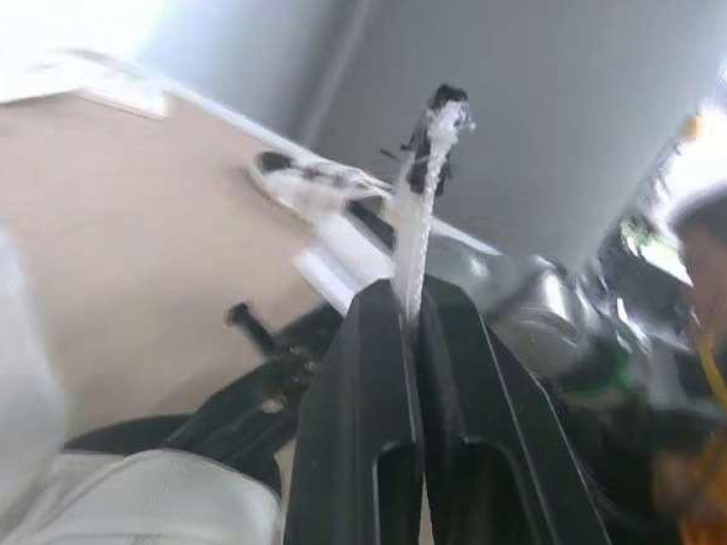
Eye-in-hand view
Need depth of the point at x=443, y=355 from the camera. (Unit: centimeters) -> 6.6 cm.
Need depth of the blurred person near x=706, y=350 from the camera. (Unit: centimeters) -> 30.8 cm.
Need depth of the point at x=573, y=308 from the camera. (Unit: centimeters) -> 28.6 cm.
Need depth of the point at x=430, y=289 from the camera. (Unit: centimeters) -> 7.8 cm.
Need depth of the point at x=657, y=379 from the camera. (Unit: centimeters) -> 31.1 cm.
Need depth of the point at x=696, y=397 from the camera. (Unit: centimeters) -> 30.6 cm.
